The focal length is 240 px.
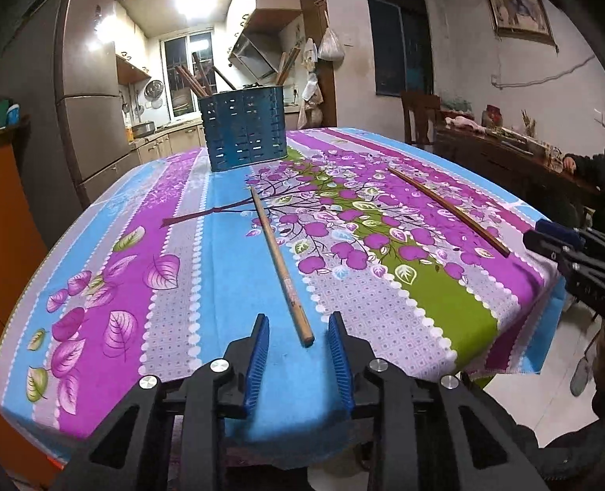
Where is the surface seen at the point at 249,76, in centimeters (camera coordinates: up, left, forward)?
(235.8, 70.8, 270.2)

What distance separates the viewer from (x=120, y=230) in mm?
258

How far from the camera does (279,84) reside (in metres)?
0.371

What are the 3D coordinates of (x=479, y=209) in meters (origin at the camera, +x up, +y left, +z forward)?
(0.047, -0.222, 0.242)

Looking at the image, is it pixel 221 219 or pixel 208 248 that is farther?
pixel 221 219

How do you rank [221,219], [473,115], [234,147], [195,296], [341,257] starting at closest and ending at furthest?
1. [195,296]
2. [341,257]
3. [221,219]
4. [234,147]
5. [473,115]

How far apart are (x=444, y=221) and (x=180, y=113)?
3.789 metres

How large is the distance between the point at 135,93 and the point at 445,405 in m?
3.893

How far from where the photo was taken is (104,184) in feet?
2.398

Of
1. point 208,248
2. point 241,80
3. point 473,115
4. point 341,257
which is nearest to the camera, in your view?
point 341,257

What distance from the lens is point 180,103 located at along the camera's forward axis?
2.780 m

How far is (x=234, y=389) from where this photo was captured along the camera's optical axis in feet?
0.215

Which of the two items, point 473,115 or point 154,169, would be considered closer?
point 154,169

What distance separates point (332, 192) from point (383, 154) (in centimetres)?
22.3

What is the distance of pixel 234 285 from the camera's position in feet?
0.539

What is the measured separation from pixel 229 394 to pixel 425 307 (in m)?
0.125

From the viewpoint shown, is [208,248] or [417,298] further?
[208,248]

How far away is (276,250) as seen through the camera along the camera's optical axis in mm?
188

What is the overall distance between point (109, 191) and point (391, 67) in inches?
81.03

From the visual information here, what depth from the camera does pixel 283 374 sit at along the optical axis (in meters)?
0.108

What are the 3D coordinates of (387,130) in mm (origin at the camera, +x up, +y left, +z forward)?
(933, -685, 1708)

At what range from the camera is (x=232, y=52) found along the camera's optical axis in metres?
2.246

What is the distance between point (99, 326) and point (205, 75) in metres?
3.853
